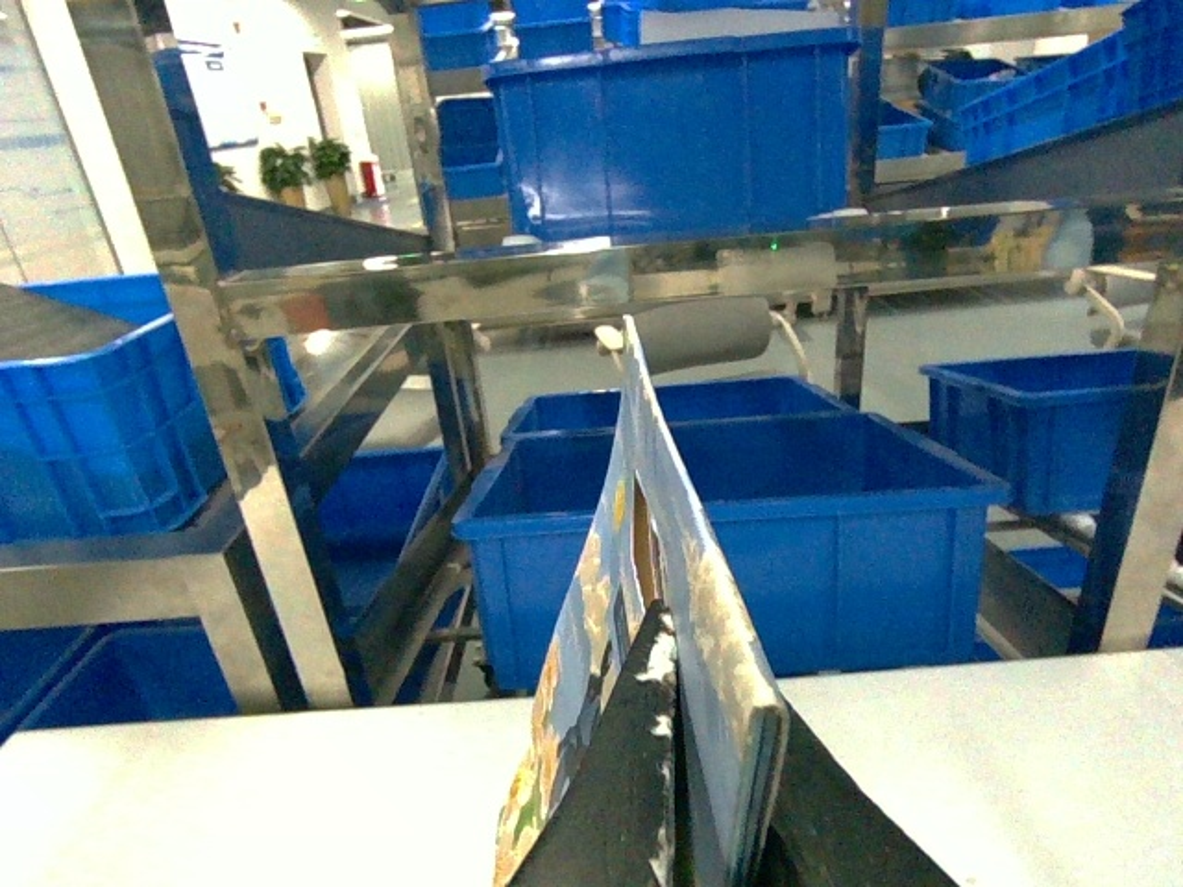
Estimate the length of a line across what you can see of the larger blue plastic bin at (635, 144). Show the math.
True size ≈ 32.2 cm
Endpoints: (504, 156), (847, 126)
Size in the image = sqrt((847 - 504)^2 + (156 - 126)^2) = 344 px
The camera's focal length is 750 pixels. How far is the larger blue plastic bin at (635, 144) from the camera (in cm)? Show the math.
Depth = focal length * true size / size in the image = 750 * 32.2 / 344 = 70.2 cm
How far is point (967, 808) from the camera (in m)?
0.49
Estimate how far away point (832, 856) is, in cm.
6.1
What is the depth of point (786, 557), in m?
0.64
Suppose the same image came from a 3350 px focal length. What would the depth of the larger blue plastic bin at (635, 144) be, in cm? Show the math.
Depth = focal length * true size / size in the image = 3350 * 32.2 / 344 = 313.6 cm
